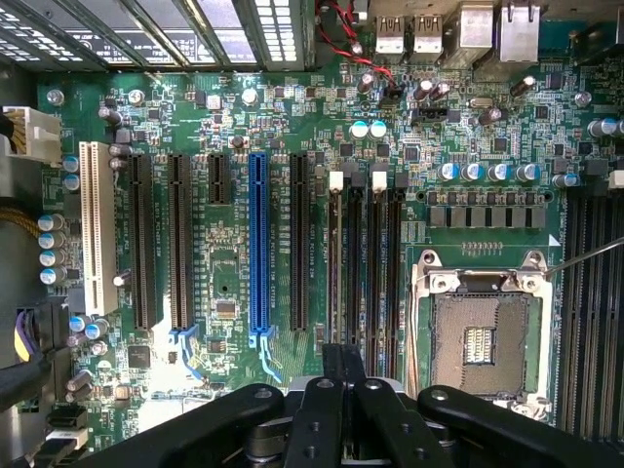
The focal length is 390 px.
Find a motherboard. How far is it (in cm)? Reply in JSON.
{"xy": [258, 218], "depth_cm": 19.4}
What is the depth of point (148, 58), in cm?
18.3
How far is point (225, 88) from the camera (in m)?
0.196
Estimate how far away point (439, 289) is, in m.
0.196
